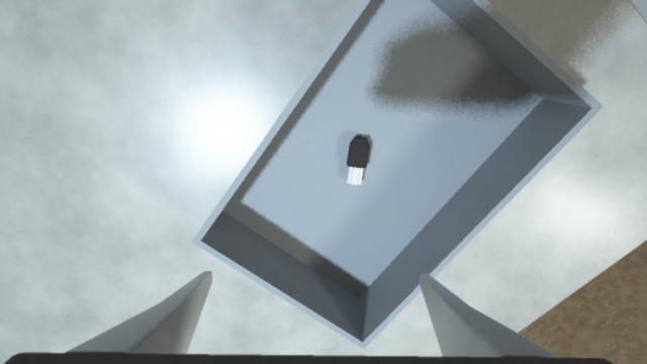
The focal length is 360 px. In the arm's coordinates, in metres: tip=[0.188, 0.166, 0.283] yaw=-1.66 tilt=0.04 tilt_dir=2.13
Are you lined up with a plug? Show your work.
Plug: at (357, 159)
Going straight down, the gripper lands at: (325, 143)
Offset right in the picture ~ 0.027 m
Offset up in the picture ~ -0.010 m
Picture right, in the arm's axes = (cos(yaw), sin(yaw)) = (cos(-1.66), sin(-1.66)) = (-0.089, -0.996)
Picture up, in the arm's axes = (-sin(yaw), cos(yaw)) = (0.996, -0.089)
Move = offset right * picture right + offset up * picture up = 0.027 * (-0.089, -0.996) + (-0.010) * (0.996, -0.089) = (-0.012, -0.026) m
New position = tip + move = (0.188, 0.166) + (-0.012, -0.026) = (0.176, 0.140) m
Distance to move = sqrt((-0.012)**2 + (-0.026)**2) = 0.029 m
Lined up (within 0.02 m)? 0.029 >= 0.02, so no
